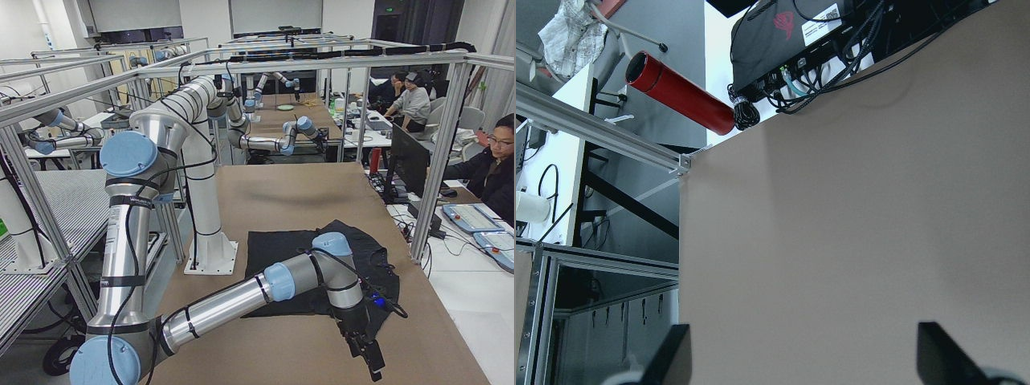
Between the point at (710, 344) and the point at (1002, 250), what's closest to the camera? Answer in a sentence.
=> The nearer one is the point at (1002, 250).
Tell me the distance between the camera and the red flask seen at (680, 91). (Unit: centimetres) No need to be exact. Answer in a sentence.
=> It's roughly 73 centimetres from the lens.
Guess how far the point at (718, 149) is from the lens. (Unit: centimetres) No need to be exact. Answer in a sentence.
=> I'd say 78 centimetres.
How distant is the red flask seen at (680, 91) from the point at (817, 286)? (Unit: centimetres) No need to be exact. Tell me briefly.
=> About 46 centimetres.
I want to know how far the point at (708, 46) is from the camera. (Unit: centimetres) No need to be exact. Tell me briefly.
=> Around 98 centimetres.
